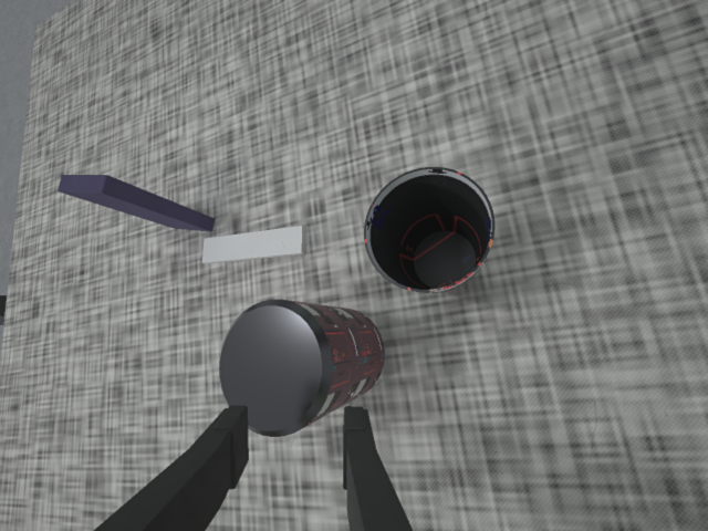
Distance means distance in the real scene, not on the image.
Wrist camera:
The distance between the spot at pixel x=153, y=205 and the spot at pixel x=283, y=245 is 12 cm.
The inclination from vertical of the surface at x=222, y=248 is 90 deg.
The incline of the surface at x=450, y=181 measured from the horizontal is 85 deg.
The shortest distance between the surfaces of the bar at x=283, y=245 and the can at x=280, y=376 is 6 cm.
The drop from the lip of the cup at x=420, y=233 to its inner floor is 9 cm.
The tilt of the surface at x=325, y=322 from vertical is 0 deg.
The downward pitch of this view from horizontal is 67 deg.
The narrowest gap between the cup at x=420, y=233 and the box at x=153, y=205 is 21 cm.
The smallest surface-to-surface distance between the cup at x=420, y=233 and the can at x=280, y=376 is 4 cm.
